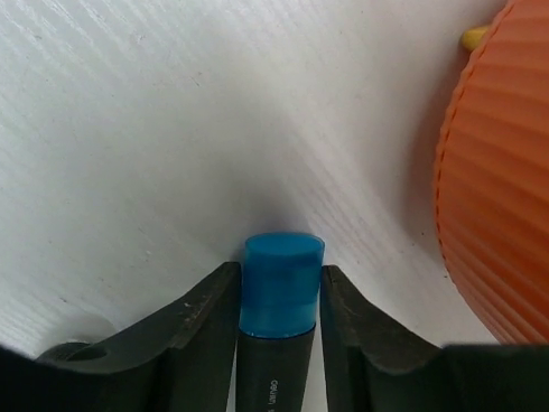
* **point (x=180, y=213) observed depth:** 13.8 centimetres.
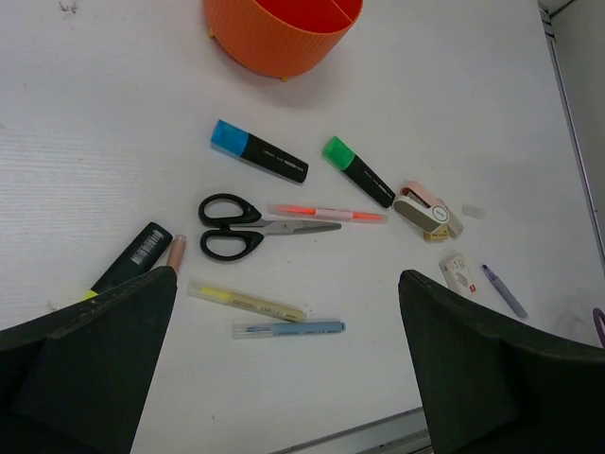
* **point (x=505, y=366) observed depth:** 7.3 centimetres.
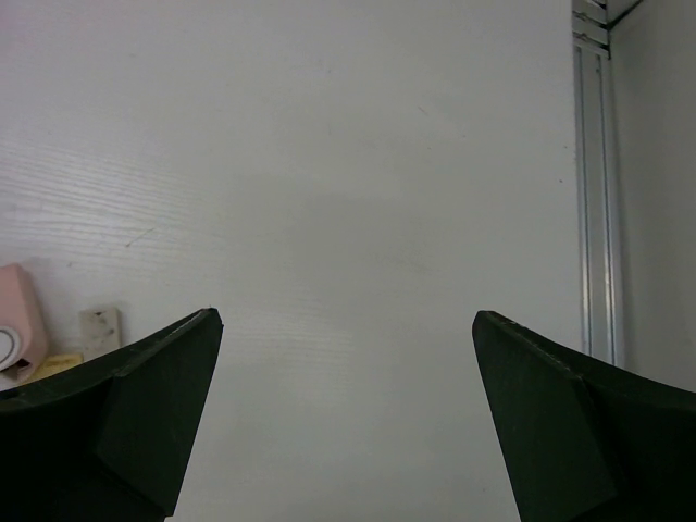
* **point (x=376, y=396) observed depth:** 31.6 centimetres.
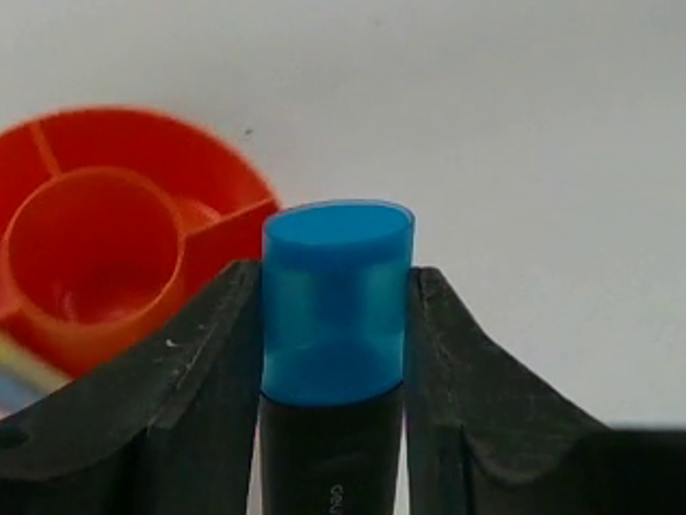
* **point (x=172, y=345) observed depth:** 10.6 centimetres.
